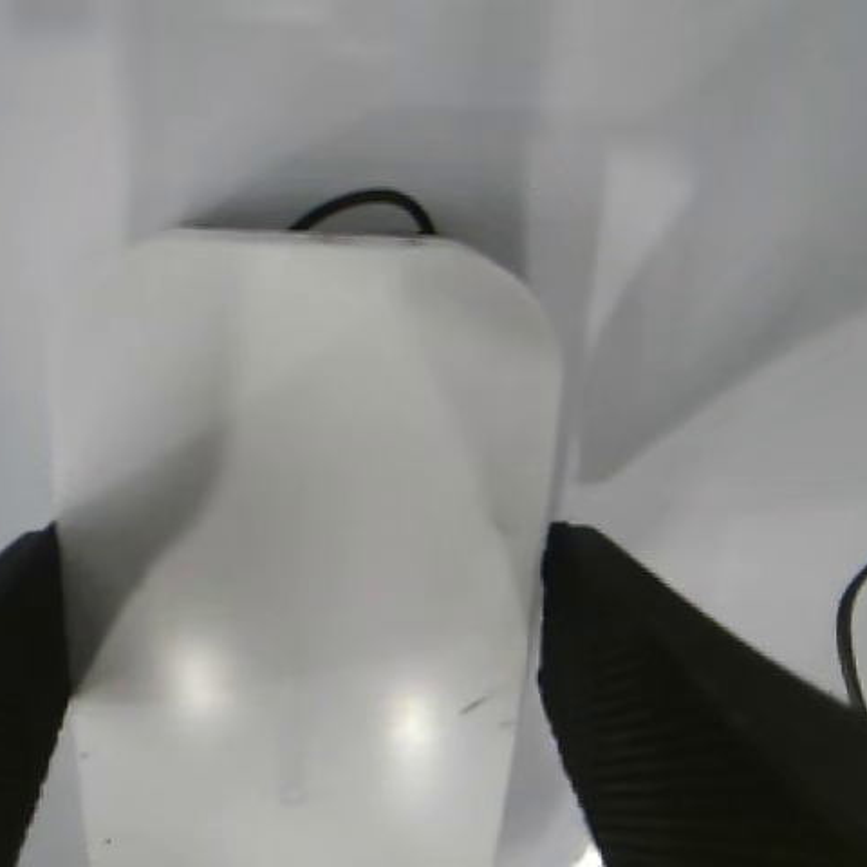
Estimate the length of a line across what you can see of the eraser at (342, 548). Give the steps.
Physical size: about 6.0 cm
Edge pixels: (62, 548), (540, 548)
Size in the image = 540 - 62 = 478 px
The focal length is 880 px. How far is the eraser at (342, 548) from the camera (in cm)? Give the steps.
Distance from the camera = focal length * physical size / size in the image = 880 * 6.0 / 478 = 11.0 cm
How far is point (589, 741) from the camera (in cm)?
10.4
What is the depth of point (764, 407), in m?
0.140
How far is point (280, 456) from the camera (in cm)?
10.7
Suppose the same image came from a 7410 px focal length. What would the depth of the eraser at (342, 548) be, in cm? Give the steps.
Distance from the camera = focal length * physical size / size in the image = 7410 * 6.0 / 478 = 93.0 cm
